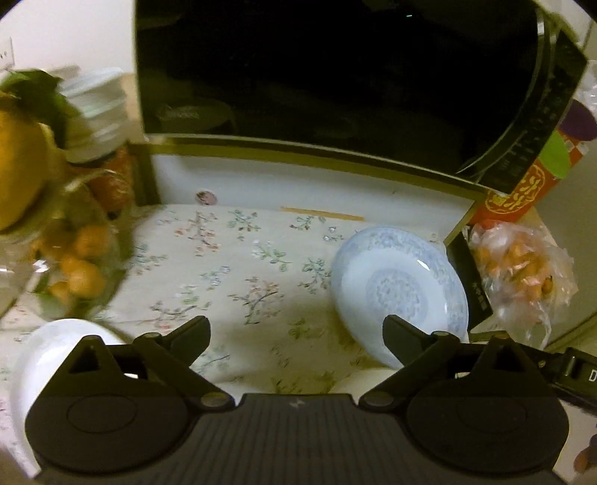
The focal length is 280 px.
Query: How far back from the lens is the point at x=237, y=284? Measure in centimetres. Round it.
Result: roughly 28 centimetres
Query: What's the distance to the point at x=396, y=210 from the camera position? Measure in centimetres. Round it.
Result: roughly 38 centimetres
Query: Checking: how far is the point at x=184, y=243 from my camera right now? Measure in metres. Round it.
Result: roughly 0.29 metres
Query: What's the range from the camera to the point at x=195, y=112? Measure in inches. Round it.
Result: roughly 8 inches
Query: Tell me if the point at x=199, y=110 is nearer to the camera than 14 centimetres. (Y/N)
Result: N
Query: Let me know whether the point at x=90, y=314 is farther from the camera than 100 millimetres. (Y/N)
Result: Y
